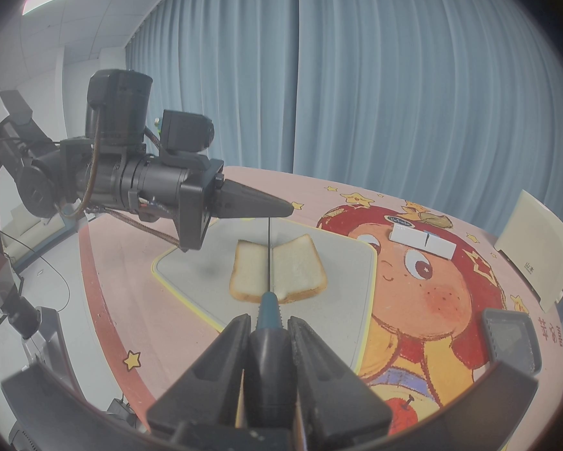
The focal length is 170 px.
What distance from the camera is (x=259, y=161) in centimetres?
114.3

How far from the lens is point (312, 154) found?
3.132ft

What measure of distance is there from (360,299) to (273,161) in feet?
3.537

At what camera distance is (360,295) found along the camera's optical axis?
160mm

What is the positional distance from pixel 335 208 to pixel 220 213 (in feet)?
0.846

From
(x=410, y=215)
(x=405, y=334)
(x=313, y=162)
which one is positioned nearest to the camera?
(x=405, y=334)

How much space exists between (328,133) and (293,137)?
0.719 ft

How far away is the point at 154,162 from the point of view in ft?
0.379

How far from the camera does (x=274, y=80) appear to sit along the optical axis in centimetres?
81.9

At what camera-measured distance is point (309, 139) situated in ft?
2.986

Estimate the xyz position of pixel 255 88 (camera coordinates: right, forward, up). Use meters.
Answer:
(-0.156, 0.906, 0.890)

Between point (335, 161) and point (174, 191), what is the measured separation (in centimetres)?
94.1

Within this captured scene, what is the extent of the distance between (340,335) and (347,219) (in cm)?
22.0

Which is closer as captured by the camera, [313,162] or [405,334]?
[405,334]

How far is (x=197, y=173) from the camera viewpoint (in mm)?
117

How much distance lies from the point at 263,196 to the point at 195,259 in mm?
126

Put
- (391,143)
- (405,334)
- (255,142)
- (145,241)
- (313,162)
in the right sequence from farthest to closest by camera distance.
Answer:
(255,142) > (313,162) > (391,143) > (145,241) > (405,334)

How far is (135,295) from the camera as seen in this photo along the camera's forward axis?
14.1 cm

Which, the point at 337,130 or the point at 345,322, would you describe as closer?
the point at 345,322

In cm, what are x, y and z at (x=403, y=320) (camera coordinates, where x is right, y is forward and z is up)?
(12.4, 13.3, -9.4)

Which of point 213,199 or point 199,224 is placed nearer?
point 199,224

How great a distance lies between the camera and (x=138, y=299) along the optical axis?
5.44 inches

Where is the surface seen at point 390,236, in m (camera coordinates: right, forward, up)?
(0.179, 0.251, -0.017)
